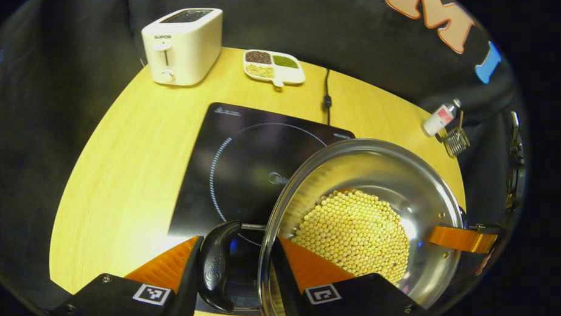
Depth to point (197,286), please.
8.7 cm
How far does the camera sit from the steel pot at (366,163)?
20.6 cm
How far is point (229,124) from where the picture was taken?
27.5 cm
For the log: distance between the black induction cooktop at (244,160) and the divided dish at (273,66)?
32.9 cm
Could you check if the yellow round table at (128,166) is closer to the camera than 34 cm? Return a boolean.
true
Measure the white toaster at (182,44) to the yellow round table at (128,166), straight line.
25.2 cm
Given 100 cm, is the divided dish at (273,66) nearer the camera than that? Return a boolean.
true
